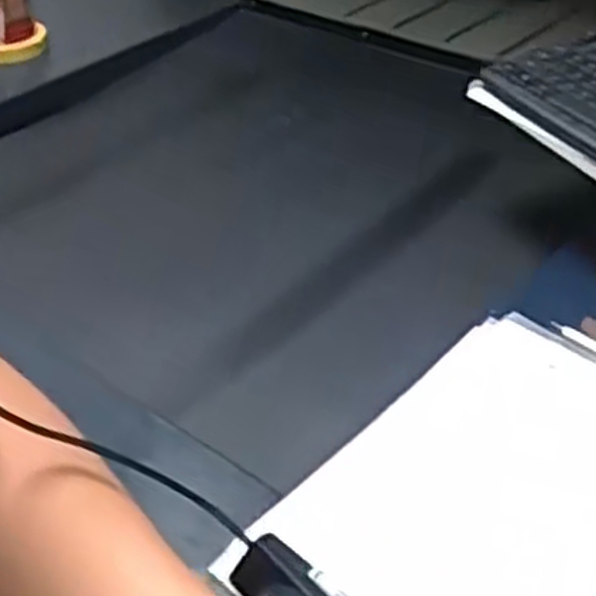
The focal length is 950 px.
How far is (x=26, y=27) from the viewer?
1207 mm

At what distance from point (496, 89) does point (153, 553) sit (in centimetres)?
58.5

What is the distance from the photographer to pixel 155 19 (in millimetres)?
1548

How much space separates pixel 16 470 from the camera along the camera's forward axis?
0.393m

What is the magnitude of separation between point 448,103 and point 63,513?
33.56 inches

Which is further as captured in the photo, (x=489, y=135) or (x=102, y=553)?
(x=489, y=135)

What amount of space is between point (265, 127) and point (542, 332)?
0.586 m

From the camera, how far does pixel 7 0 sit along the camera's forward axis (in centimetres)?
118.8

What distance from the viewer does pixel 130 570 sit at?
39.2 cm

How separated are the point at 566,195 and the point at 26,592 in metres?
0.659

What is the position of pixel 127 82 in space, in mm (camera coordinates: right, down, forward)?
(-225, -285, 1239)

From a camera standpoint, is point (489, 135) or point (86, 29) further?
point (86, 29)

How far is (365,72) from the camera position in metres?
1.233

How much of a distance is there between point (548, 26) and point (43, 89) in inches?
26.08

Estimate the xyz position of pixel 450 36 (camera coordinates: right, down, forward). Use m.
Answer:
(0.211, -0.360, 1.295)

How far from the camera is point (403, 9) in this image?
137.7 centimetres

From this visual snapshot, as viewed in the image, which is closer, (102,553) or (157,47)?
(102,553)

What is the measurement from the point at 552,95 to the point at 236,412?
0.392 m

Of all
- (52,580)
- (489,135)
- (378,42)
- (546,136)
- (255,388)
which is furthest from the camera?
(378,42)

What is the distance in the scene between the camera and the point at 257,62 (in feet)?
4.122

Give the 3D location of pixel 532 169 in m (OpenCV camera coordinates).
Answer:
(0.240, -0.132, 0.966)

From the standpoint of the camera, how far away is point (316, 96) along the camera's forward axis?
48.43 inches

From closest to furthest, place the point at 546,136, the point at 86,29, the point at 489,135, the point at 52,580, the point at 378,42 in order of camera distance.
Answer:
the point at 52,580
the point at 546,136
the point at 489,135
the point at 378,42
the point at 86,29
